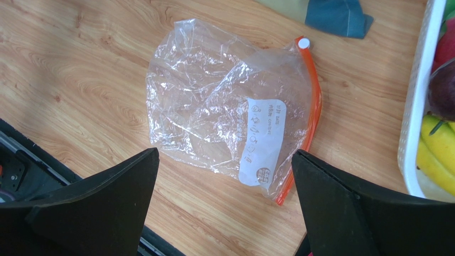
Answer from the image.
Right or left: which way to slide the gripper toward the banana at x=435, y=171? Return JSON. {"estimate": "right"}
Right or left: which way to slide the gripper toward the white label at x=266, y=109? Return JSON. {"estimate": "right"}
What's the approach-axis offset to the banana at x=435, y=171 from the fingertips, in mm? Return JSON. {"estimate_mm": 49}
How much approach distance remains between the fingertips and the white label at x=266, y=109, in mm? Return JSON. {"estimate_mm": 134}
